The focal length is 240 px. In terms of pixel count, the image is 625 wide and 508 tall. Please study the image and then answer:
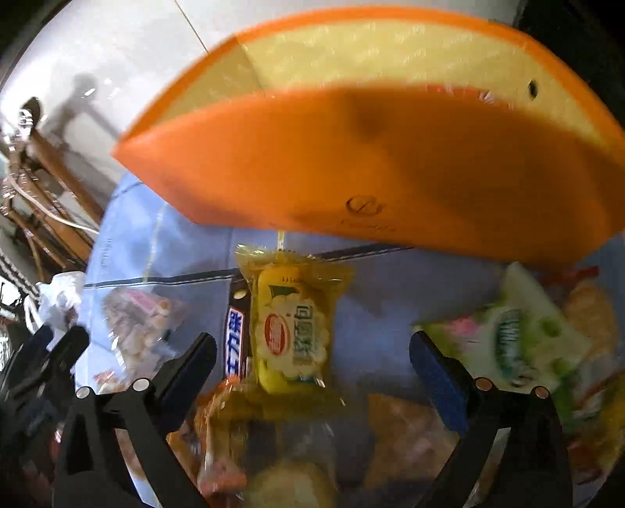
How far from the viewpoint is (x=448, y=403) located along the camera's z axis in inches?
2.51

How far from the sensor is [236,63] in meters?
0.177

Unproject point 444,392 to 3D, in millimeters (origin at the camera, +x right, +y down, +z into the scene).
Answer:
(51, 49, 68)

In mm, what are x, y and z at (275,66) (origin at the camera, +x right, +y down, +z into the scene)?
(-37, -234, 215)

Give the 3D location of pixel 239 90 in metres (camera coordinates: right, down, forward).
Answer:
(-0.069, -0.175, 0.192)

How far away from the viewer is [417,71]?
0.179 meters

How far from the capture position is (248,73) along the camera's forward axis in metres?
0.198

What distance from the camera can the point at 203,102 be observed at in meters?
0.157

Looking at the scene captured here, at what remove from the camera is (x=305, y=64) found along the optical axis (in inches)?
8.33

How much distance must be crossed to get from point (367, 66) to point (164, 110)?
21.6 centimetres

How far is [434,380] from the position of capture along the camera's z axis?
0.078 m

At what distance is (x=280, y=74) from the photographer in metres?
0.224

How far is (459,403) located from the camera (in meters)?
0.057
